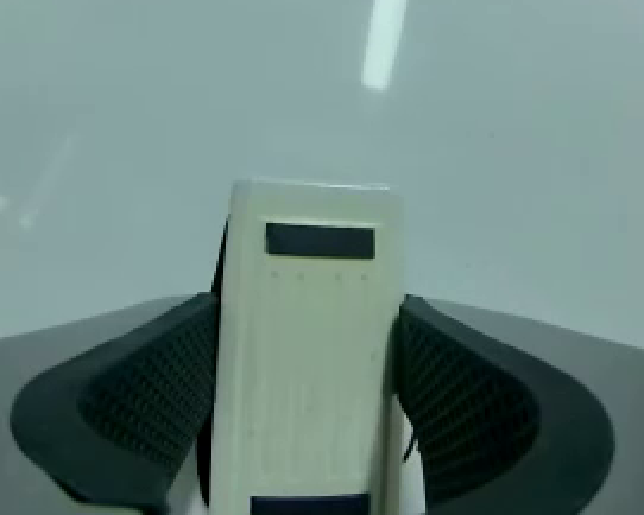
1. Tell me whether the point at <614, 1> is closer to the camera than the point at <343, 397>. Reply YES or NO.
NO
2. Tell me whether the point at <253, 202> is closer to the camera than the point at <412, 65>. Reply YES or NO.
YES
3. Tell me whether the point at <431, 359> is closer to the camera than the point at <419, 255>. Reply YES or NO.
YES
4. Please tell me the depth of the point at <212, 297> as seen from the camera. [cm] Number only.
10.2
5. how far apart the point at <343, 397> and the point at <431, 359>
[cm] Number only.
2.8
